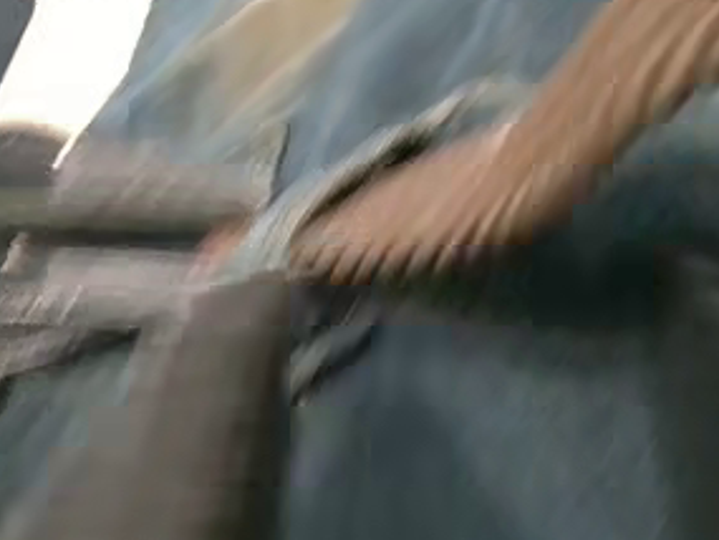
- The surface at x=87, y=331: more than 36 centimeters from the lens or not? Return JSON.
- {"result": false}
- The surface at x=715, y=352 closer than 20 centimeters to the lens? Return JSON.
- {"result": true}
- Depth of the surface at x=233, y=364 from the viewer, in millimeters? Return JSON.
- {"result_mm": 76}
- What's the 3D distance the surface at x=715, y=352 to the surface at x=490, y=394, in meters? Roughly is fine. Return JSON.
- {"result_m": 0.04}
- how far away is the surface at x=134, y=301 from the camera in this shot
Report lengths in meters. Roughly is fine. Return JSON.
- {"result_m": 0.15}
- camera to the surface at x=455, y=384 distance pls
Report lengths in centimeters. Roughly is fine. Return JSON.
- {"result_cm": 12}
